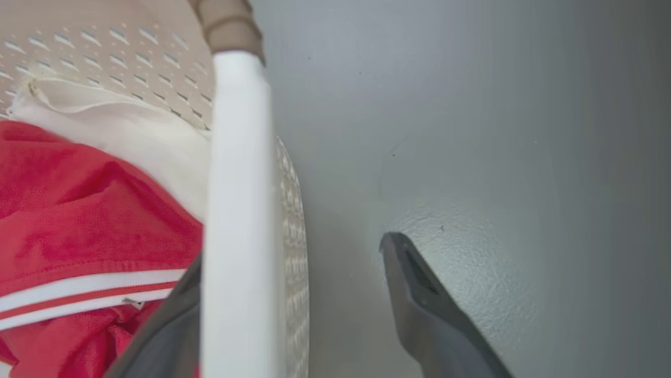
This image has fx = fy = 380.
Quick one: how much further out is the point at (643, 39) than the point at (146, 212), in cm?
5 cm
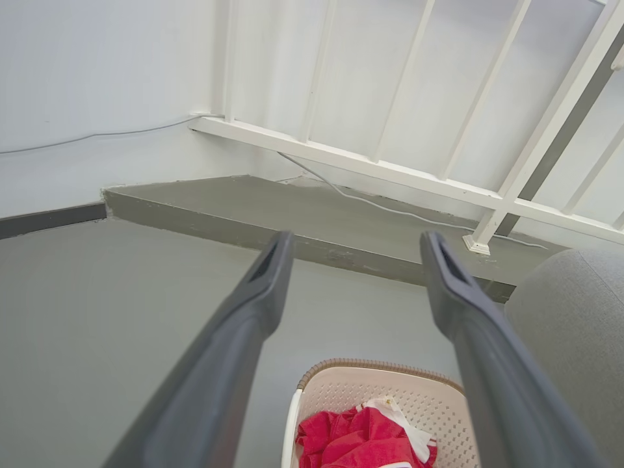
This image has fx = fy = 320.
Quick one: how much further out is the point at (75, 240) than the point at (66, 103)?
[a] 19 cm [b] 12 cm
[b]
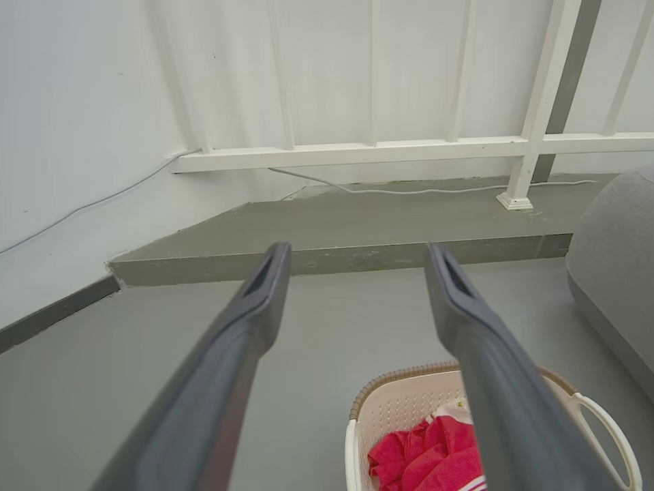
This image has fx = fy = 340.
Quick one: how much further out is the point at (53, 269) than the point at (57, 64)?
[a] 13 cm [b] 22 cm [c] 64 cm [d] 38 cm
[a]
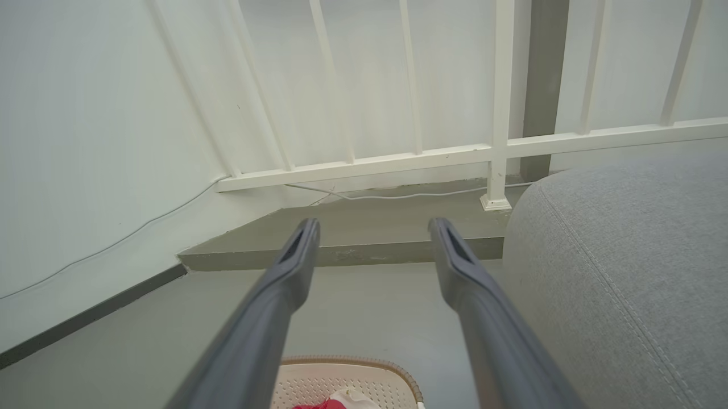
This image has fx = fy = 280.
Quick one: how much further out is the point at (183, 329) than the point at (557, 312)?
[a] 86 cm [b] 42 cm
[b]
